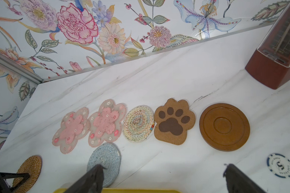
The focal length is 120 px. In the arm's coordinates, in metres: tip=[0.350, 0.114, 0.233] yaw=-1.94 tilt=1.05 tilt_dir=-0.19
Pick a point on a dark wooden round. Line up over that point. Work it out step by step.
Dark wooden round: pixel (224, 126)
Spot straight below the gripper: (190, 177)
Gap right in the image ≈ 0.092 m
Gap up in the image ≈ 0.097 m
Image right, in the arm's axes = (cos(yaw), sin(yaw)) = (cos(-1.94), sin(-1.94)) = (-0.361, -0.933)
Image up, in the arm's axes = (-sin(yaw), cos(yaw)) = (0.933, -0.361)
Move = gap right × image right + gap up × image up = 0.092 × (-0.361, -0.933) + 0.097 × (0.933, -0.361) = (0.057, -0.121) m
New position = tip + move = (0.350, 0.114) + (0.057, -0.121) = (0.407, -0.007) m
Length of the move = √(0.057² + (-0.121)²) = 0.134 m
Lined up before the move (within 0.02 m)? 0.134 ≥ 0.02, so no
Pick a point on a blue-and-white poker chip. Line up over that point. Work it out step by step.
Blue-and-white poker chip: pixel (280, 166)
Spot straight below the gripper: (190, 177)
Gap right in the image ≈ 0.173 m
Gap up in the image ≈ 0.016 m
Image right, in the arm's axes = (cos(yaw), sin(yaw)) = (cos(-1.94), sin(-1.94)) = (-0.361, -0.933)
Image up, in the arm's axes = (-sin(yaw), cos(yaw)) = (0.933, -0.361)
Move = gap right × image right + gap up × image up = 0.173 × (-0.361, -0.933) + 0.016 × (0.933, -0.361) = (-0.048, -0.167) m
New position = tip + move = (0.350, 0.114) + (-0.048, -0.167) = (0.302, -0.053) m
Length of the move = √((-0.048)² + (-0.167)²) = 0.174 m
Lined up before the move (within 0.02 m)? 0.174 ≥ 0.02, so no
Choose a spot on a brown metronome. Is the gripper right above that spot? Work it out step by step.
Brown metronome: pixel (289, 44)
Spot straight below the gripper: (190, 177)
Gap right in the image ≈ 0.230 m
Gap up in the image ≈ 0.208 m
Image right, in the arm's axes = (cos(yaw), sin(yaw)) = (cos(-1.94), sin(-1.94)) = (-0.361, -0.933)
Image up, in the arm's axes = (-sin(yaw), cos(yaw)) = (0.933, -0.361)
Move = gap right × image right + gap up × image up = 0.230 × (-0.361, -0.933) + 0.208 × (0.933, -0.361) = (0.111, -0.290) m
New position = tip + move = (0.350, 0.114) + (0.111, -0.290) = (0.461, -0.176) m
Length of the move = √(0.111² + (-0.290)²) = 0.311 m
Lined up (within 0.02 m)? 0.311 ≥ 0.02, so no
